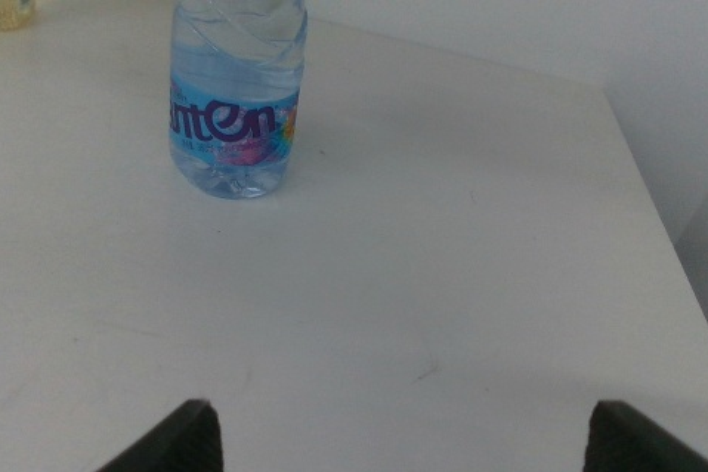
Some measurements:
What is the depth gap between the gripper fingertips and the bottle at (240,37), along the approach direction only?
9.3 in or so.
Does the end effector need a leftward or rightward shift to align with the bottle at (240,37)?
Left, I think.
